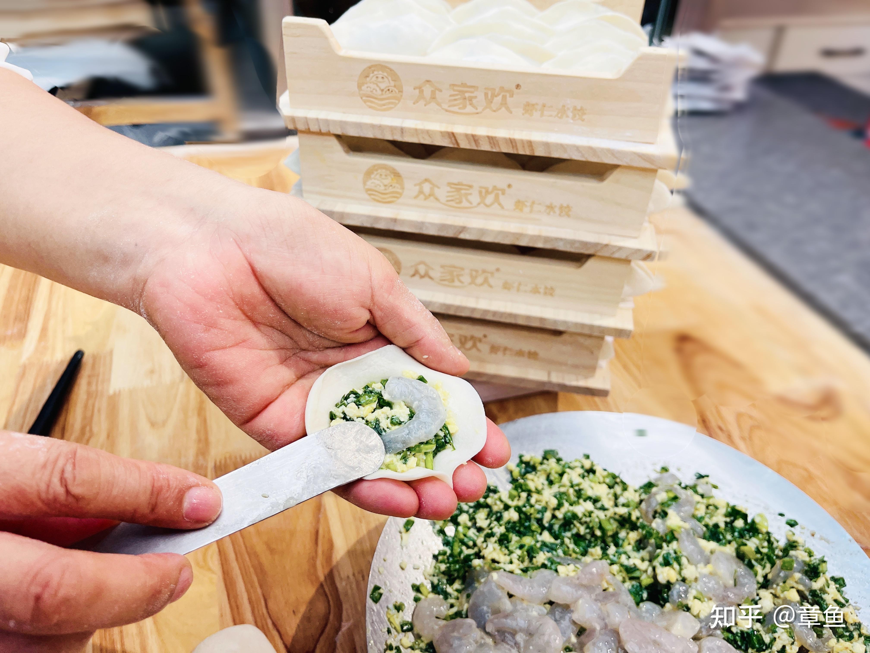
d_depth(the raw shrimp near (x=422, y=413), the metal spatula near (x=263, y=489))	2.1 in
the white dumpling wrapper near (x=397, y=366) range from camera	15.7 in
the spot at pixel (x=568, y=183) depth	16.7 in
the spot at pixel (x=642, y=5) depth estimate	19.4 in
estimated depth of the spot at pixel (x=835, y=139)	5.9 in
